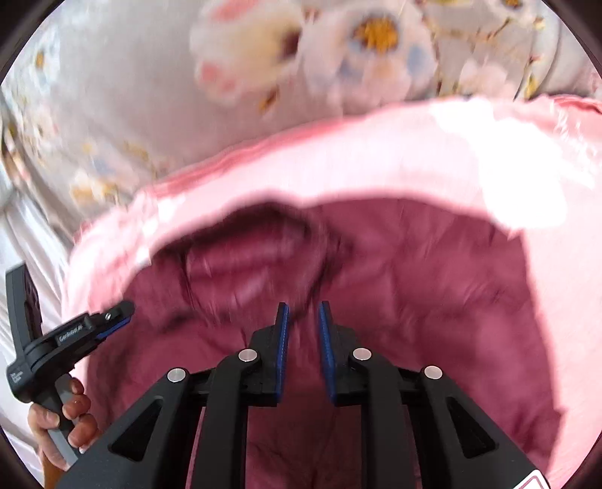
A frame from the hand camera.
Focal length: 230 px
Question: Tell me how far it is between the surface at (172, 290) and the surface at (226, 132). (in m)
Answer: approx 0.274 m

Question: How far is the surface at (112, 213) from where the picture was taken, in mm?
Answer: Its depth is about 470 mm.

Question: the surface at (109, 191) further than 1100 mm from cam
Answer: no

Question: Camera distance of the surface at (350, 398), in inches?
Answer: The depth is 2.5 in.

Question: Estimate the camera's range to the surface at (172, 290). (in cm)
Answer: Somewhere near 23.3 cm.

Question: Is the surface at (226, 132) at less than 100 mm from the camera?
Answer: no

